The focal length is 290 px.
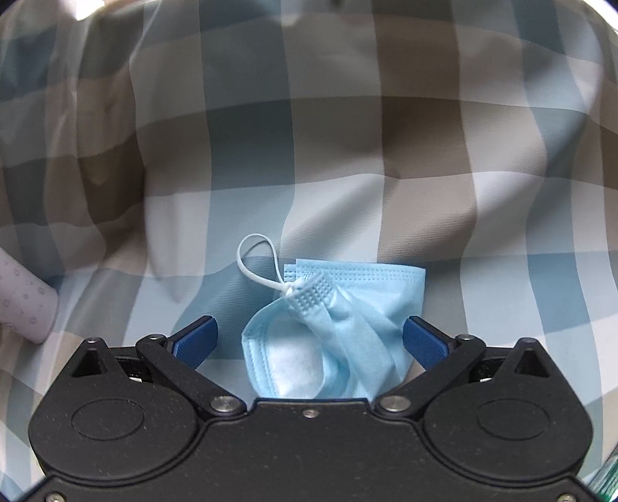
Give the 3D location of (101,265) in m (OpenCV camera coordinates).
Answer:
(-0.180, 0.011, 0.200)

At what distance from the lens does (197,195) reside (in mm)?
198

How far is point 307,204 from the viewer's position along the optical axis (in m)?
0.181

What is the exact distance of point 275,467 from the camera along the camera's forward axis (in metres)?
0.041

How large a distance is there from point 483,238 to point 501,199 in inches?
1.15

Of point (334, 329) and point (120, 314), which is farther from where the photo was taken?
point (120, 314)

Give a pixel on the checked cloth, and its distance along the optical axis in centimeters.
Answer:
[348,155], 19.0 centimeters

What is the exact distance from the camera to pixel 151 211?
0.199 metres

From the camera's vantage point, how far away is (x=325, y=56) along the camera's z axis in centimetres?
15.7

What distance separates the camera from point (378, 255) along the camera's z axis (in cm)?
16.7

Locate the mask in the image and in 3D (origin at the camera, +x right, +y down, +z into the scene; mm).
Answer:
(336, 339), at (10, 35, 112)

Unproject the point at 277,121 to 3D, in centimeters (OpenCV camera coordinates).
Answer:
(-2.3, -8.9, 18.3)

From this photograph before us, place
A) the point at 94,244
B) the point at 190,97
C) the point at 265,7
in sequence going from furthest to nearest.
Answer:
the point at 94,244
the point at 190,97
the point at 265,7

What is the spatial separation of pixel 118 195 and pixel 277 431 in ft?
0.708

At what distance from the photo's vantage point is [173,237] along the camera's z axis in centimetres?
19.3

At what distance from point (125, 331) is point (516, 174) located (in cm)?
29.3

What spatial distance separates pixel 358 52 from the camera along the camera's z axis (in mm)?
155

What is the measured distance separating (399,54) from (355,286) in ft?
0.512
